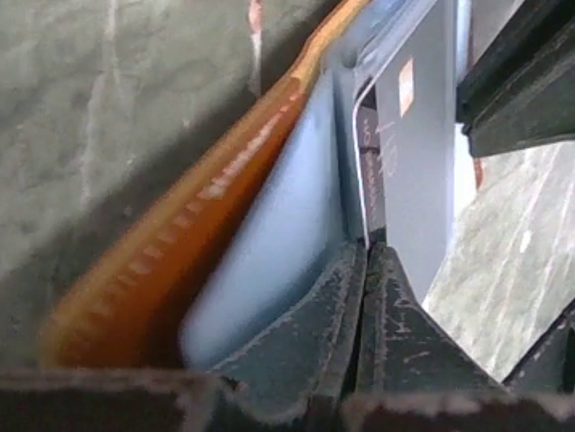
Give me the depth of the spot at pixel (567,378). [cm] Leave out the unit.
Answer: 42.0
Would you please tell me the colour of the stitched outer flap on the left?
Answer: Orange-brown
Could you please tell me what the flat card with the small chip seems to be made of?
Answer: Plastic
Distance of the spot at pixel (455,181) from the lens in cm? Leave out the unit.
Answer: 20.1
Of the spot at pixel (359,45) and the card holder at (142,255), which lies nearer to the camera?
Answer: card holder at (142,255)
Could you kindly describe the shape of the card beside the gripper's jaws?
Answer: It is a thin, flat rectangle with rounded corners.
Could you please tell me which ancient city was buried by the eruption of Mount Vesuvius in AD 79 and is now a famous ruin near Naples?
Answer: Pompeii
